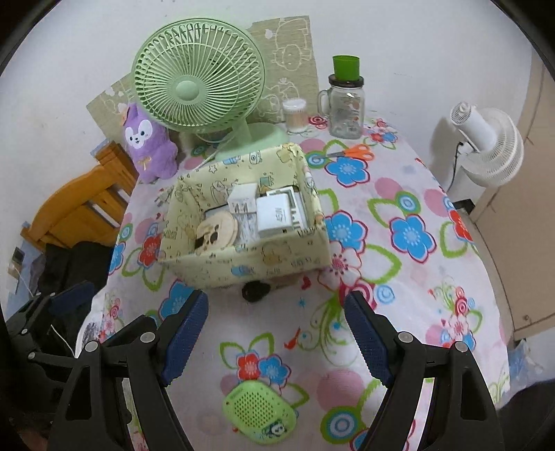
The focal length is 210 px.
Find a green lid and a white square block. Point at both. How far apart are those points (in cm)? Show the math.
Green lid: pixel (346, 65), depth ≈ 27.7 cm
White square block: pixel (241, 201), depth ≈ 29.1 cm
Gap across the image ≈ 31.5 cm
Depth gap = 29.1 - 27.7 = 1.4 cm
Straight-line distance = √(gap across the image² + depth gap²) = √(31.5² + 1.4²) = 31.5 cm
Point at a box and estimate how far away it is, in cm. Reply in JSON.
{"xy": [295, 251], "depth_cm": 22.3}
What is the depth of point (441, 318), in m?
0.206
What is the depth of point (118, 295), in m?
0.325
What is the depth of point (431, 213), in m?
0.288
